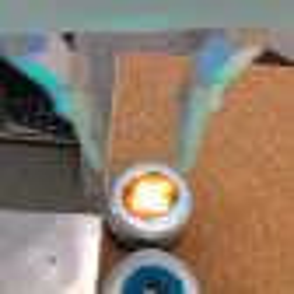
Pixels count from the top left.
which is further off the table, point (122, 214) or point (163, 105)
point (122, 214)
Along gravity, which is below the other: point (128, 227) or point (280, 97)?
point (280, 97)
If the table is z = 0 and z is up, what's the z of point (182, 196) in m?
0.037 m
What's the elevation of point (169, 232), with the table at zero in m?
0.032 m
